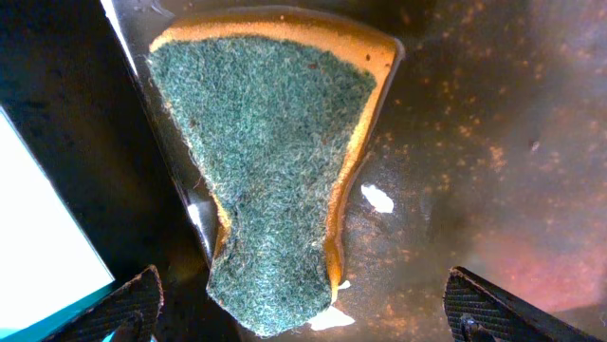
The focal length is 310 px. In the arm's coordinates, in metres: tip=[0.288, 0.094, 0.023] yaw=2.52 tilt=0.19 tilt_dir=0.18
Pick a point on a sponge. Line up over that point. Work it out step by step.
Sponge: at (270, 101)
Where the gripper would land: (301, 272)
Offset right in the image ≈ -0.007 m
Offset up in the image ≈ 0.056 m
Image right, in the arm's axes = (cos(yaw), sin(yaw)) = (cos(2.52), sin(2.52)) = (-0.813, 0.582)
Image up, in the arm's axes = (-sin(yaw), cos(yaw)) = (-0.582, -0.813)
Move = offset right × image right + offset up × image up = -0.007 × (-0.813, 0.582) + 0.056 × (-0.582, -0.813) = (-0.027, -0.050) m
Target = tip + move = (0.288, 0.094) + (-0.027, -0.050) = (0.261, 0.044) m
Length of the move = √((-0.027)² + (-0.050)²) = 0.057 m
Lined up before the move (within 0.02 m)? 0.057 ≥ 0.02, so no
